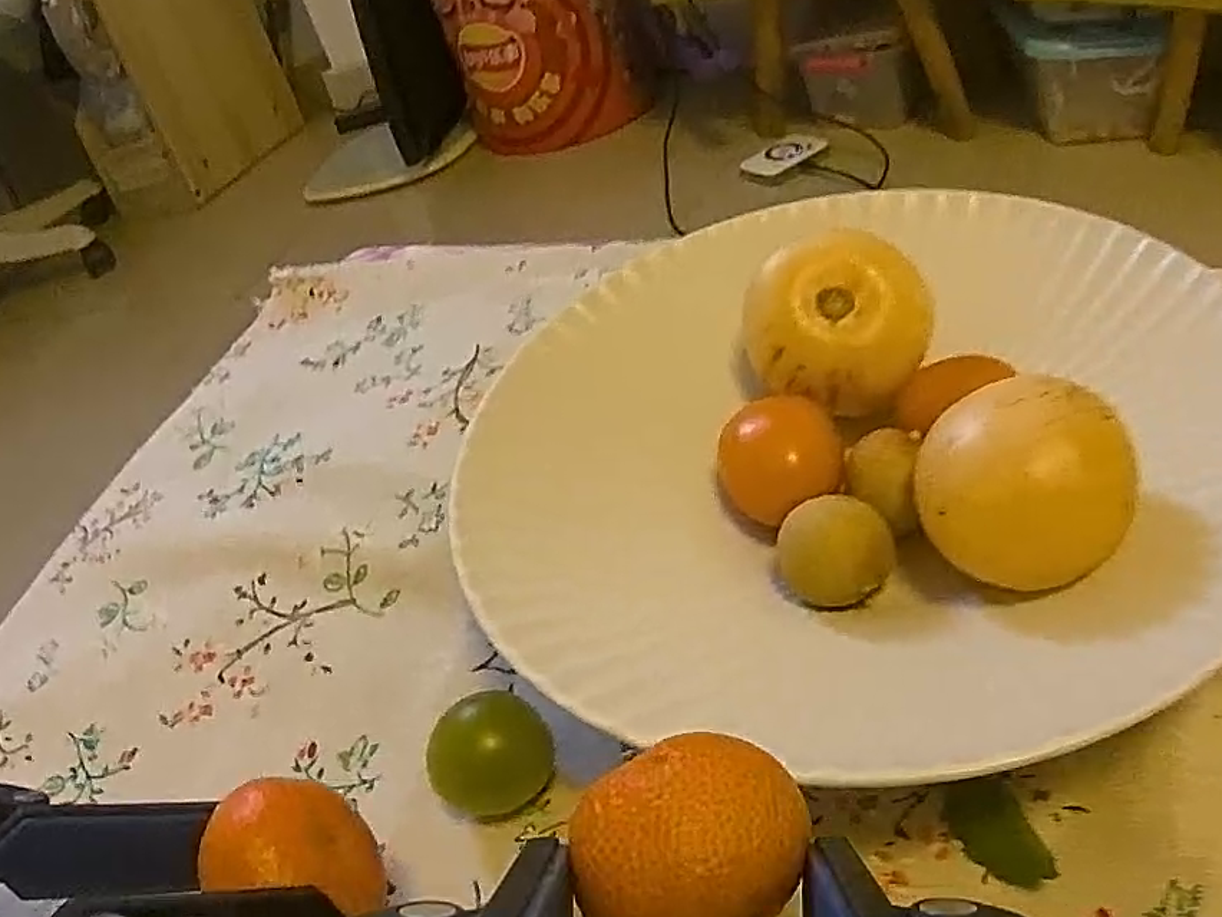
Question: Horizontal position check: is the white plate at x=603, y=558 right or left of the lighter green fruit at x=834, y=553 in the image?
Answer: left

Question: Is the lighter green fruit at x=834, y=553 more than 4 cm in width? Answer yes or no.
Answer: No

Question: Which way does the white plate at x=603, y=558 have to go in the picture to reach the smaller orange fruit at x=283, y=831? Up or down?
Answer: down

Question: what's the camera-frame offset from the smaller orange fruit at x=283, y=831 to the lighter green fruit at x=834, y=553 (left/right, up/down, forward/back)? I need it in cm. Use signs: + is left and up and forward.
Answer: [-10.7, 5.3, 5.6]

